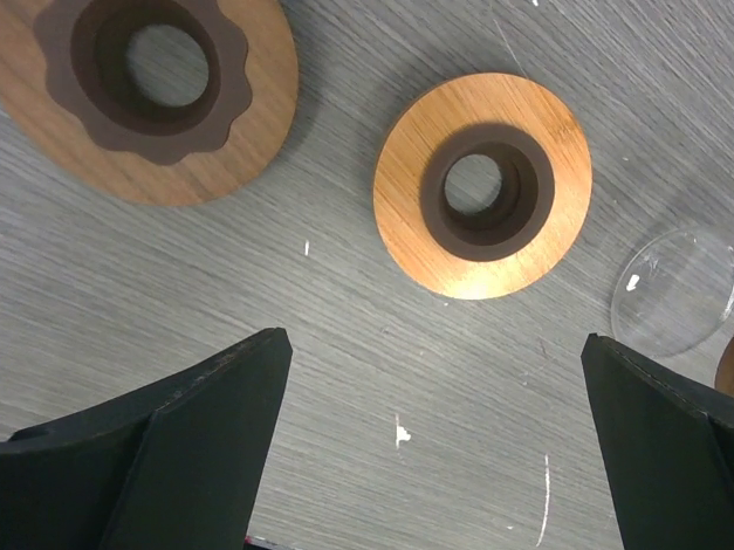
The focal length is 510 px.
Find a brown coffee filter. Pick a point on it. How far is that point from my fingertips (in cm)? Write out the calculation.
Where the fingertips would meet: at (432, 345), depth ≈ 14.9 cm
Brown coffee filter: at (477, 254), depth ≈ 22.9 cm
Ahead = object depth − fingertip depth = 22.9 − 14.9 = 8.0 cm
Right of the fingertips ≈ 1.9 cm
Down from the fingertips ≈ -3.1 cm
Total distance = √(ahead² + right² + down²) = √(8.0² + 1.9² + (-3.1)²) = 8.8 cm
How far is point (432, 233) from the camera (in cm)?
22.1
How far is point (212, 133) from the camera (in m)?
0.18
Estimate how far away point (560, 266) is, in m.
0.27
